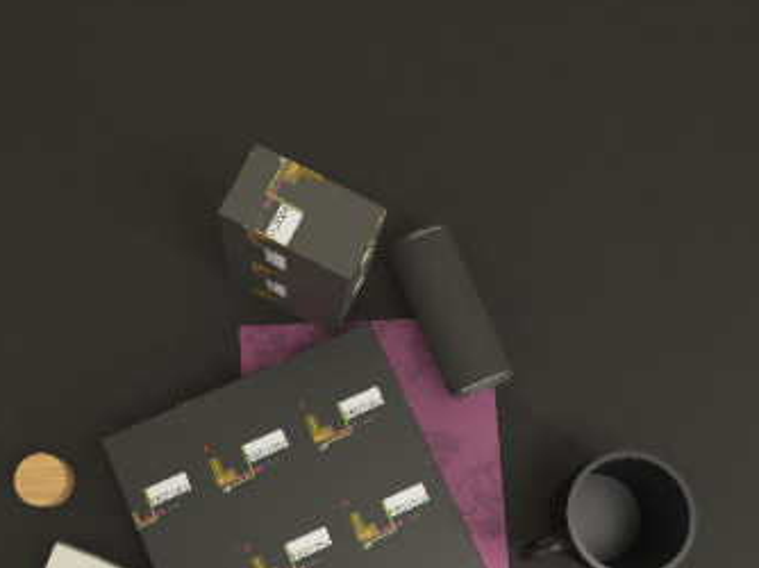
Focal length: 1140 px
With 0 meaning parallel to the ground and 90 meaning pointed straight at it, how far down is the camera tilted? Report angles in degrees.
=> 76
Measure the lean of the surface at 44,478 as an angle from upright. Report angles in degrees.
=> 90
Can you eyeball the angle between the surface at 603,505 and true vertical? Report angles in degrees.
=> 90
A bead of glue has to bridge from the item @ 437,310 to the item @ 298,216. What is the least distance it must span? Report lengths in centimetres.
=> 2.1
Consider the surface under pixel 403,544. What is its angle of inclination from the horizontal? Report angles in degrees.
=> 0
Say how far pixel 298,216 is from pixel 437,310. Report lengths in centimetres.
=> 19.6
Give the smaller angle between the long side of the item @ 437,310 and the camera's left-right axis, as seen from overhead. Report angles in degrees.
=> 66
